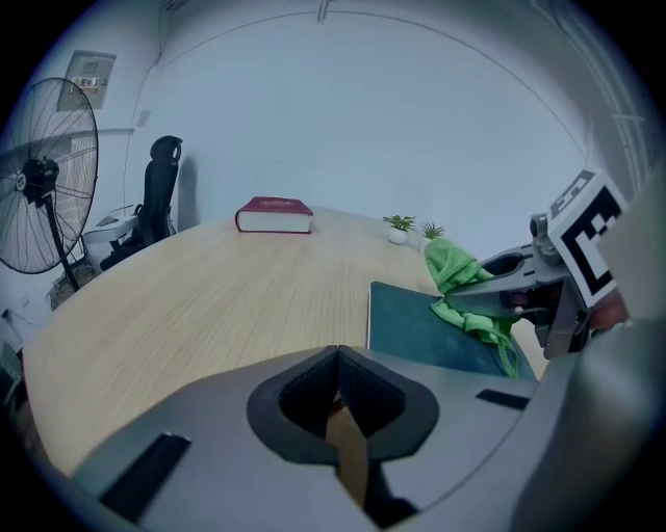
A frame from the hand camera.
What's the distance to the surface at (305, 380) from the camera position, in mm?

Around 71 mm.

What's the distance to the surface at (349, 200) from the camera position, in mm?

Around 837 mm.

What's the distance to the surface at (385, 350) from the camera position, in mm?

Around 126 mm.

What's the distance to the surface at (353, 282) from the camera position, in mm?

Around 226 mm.

